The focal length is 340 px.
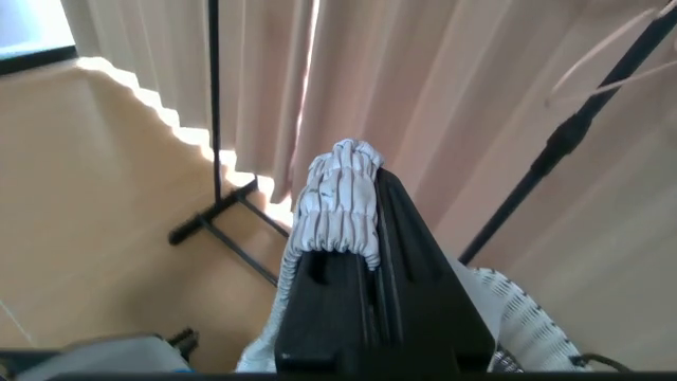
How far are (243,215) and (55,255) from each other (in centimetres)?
54.6

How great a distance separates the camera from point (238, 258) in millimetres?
1064

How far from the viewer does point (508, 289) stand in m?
0.730

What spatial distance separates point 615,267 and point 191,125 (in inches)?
52.98

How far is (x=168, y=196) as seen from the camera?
3.823ft

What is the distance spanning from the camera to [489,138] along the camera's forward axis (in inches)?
29.12

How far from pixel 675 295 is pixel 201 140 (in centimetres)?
143.4

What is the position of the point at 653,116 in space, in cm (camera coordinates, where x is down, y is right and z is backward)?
(-12.4, 53.1, -56.5)

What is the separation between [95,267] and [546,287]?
1251mm

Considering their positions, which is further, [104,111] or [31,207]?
[104,111]

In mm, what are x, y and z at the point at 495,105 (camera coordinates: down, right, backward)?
(-174, 325, -692)

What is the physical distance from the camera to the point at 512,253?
88.1 cm

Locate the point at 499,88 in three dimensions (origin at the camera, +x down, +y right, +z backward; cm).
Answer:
(-20.3, 32.4, -67.2)

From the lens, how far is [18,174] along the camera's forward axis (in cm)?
113.4

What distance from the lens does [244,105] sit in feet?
3.301

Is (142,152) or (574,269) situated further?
(142,152)

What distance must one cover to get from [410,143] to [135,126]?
1.105 m

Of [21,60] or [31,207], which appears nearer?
[31,207]

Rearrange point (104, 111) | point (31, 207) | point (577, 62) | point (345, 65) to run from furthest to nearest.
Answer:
1. point (104, 111)
2. point (31, 207)
3. point (345, 65)
4. point (577, 62)

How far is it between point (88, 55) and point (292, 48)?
1047 mm

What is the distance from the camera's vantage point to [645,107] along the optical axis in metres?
0.562

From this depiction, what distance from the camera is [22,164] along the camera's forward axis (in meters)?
1.161

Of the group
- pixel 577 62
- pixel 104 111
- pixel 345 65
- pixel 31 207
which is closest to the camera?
pixel 577 62
